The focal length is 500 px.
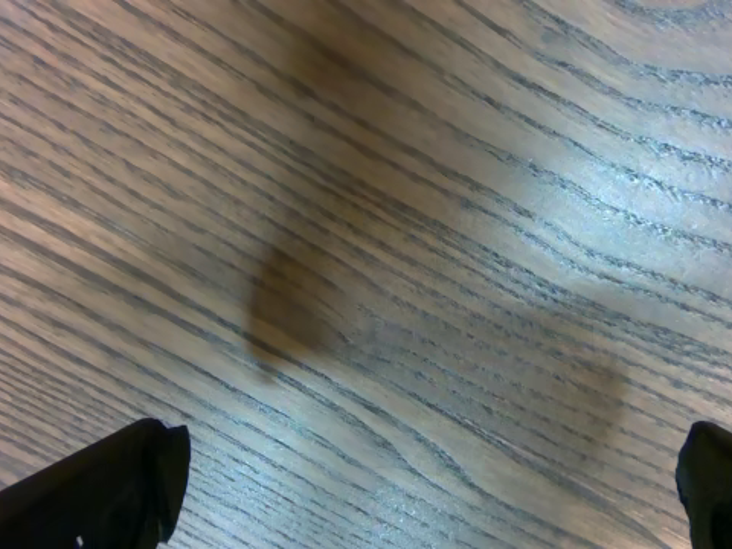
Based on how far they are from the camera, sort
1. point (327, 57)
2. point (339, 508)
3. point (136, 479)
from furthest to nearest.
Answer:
point (339, 508) > point (327, 57) > point (136, 479)

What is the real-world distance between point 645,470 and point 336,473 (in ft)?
0.250

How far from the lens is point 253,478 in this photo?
129mm

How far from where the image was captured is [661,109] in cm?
9.7

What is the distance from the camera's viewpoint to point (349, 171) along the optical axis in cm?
10.9

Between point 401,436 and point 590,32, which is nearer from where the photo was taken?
point 590,32

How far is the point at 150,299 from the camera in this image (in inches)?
4.82

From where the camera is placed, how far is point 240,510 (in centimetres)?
13.1

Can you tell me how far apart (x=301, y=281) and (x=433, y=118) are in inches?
1.85

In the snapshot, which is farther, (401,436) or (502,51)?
(401,436)

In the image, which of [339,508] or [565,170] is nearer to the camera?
[565,170]

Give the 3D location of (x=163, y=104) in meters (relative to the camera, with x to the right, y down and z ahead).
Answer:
(-0.044, -0.037, 0.112)

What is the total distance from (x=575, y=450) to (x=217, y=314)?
92 millimetres

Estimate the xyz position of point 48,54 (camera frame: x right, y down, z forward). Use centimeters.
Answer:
(-6.9, -4.8, 11.4)

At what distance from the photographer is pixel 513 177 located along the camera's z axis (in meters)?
0.105

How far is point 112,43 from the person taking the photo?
11.1cm

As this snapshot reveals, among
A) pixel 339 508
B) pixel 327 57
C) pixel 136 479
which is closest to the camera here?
pixel 136 479

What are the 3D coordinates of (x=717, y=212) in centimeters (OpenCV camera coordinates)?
(7.6, -1.3, 10.0)

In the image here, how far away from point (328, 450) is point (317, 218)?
2.26 inches

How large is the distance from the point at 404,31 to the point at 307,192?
0.040m

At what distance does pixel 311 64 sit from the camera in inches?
4.18

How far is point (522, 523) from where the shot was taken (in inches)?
4.76

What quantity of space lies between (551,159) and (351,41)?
0.049 meters
